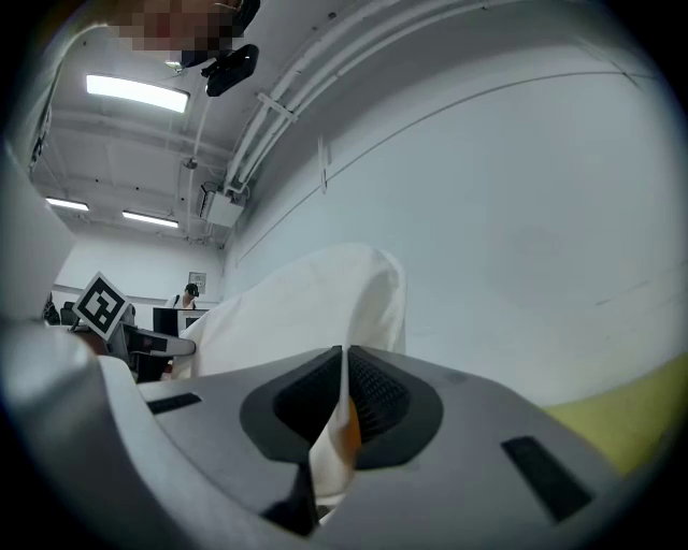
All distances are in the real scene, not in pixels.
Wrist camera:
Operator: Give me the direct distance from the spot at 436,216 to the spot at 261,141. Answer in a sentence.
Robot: The Euclidean distance from the spot at 436,216 to the spot at 261,141 measures 5.6 feet.
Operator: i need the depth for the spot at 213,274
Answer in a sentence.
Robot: The distance from the camera to the spot at 213,274 is 13.6 feet.
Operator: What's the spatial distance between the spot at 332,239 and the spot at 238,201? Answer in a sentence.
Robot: In the real scene, the spot at 332,239 and the spot at 238,201 are separated by 7.6 feet, point to point.
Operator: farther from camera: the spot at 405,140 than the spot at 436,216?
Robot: yes
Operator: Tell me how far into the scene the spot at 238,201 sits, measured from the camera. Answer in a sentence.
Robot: From where the picture was taken, the spot at 238,201 is about 7.6 feet away.
